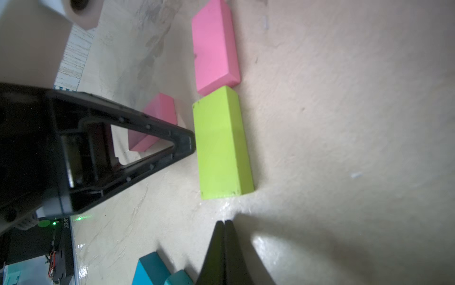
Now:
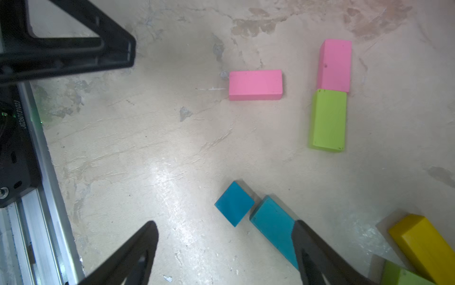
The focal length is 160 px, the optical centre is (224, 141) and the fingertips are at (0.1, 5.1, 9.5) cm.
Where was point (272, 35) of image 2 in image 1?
[162, 55]
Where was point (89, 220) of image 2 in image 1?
out of view
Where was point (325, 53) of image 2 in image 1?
[194, 38]
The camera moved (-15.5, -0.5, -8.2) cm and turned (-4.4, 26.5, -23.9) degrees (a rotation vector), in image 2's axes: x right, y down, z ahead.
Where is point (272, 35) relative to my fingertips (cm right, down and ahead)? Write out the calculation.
Same point in image 1: (162, 55)
Lens distortion: small
Corrected for the turn = (162, 55) rotated by (4.4, -26.5, 23.9) degrees = (112, -34)
Shift in x = 112 - 272 = -160 px
Pixels from centre = 112 - 224 = -112 px
Depth = (focal length * move right - pixels from centre * move ahead) / shift = (160 * (-15.5) - (-112) * (-8.2)) / (-160) = (-2480 - 918.4) / (-160) = -3398.4 / (-160) = 21.2 cm
Right of the camera ≈ 6.3 cm
Down from the camera ≈ -13.1 cm
Offset = (right, down, depth) - fingertips = (6.3, -13.1, 21.2) - (0.1, 5.1, 9.5) = (6.2, -18.2, 11.7) cm
Between the fingers? no
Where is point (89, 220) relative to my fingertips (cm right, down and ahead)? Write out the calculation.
Same point in image 1: out of view, so can't triangulate
Depth by eye ≈ 18.3 cm
Right of the camera ≈ -15.6 cm
Down from the camera ≈ 8.4 cm
Offset = (right, down, depth) - fingertips = (-15.6, 8.4, 18.3) - (0.1, 5.1, 9.5) = (-15.7, 3.3, 8.8) cm
Between the fingers? no
